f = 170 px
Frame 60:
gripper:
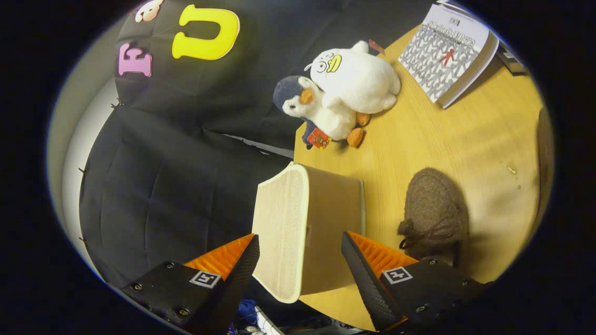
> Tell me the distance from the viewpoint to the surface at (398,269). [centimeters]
6.7 cm
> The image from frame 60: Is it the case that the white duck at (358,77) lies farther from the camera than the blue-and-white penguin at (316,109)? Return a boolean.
false
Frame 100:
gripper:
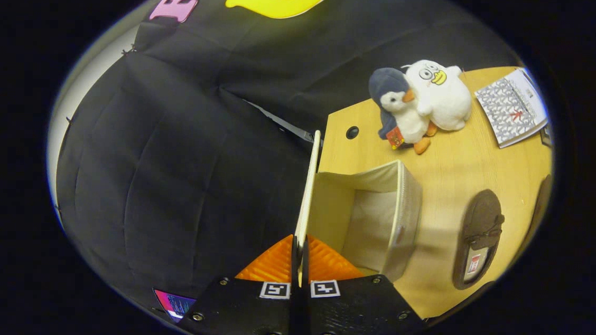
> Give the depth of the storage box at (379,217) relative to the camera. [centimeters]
38.9 cm
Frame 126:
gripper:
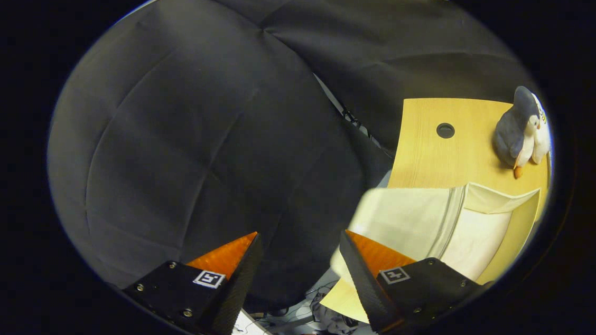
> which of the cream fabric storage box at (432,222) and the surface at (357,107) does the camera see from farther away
the surface at (357,107)
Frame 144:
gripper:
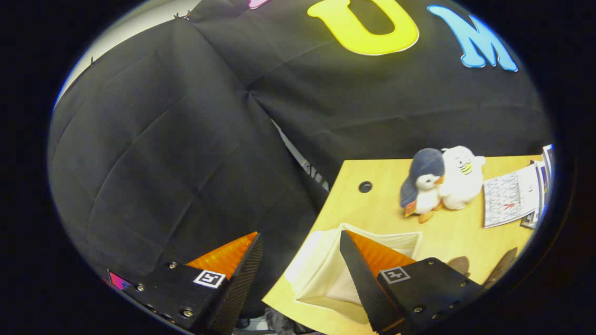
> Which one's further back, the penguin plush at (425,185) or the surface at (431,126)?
the surface at (431,126)
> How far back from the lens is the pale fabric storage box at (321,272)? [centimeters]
32.8 cm
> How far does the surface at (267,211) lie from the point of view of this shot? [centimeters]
90.0 cm
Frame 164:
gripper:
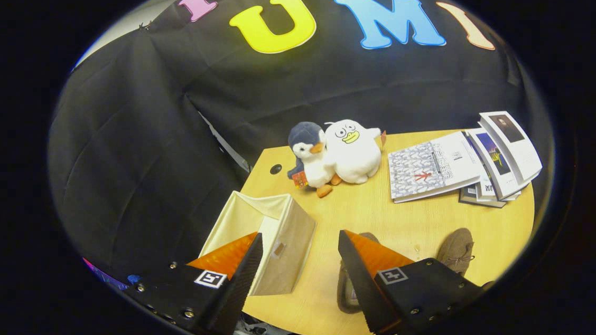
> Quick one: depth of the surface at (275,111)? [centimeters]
74.8 cm
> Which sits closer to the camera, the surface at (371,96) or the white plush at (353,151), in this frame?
the white plush at (353,151)
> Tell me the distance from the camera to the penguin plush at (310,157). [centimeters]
44.9 cm
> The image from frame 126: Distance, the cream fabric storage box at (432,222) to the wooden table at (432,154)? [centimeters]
20.8 cm
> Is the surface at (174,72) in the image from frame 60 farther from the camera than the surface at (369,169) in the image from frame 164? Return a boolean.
true
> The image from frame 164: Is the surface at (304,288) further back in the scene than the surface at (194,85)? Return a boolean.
false
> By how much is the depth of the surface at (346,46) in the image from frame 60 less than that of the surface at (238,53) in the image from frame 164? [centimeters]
10.5 cm
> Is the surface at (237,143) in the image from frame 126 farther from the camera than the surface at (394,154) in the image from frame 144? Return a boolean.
false
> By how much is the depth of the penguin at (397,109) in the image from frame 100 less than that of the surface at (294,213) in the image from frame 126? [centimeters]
42.5 cm
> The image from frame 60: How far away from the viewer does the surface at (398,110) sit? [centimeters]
29.8 cm
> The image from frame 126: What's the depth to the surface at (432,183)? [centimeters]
33.5 cm
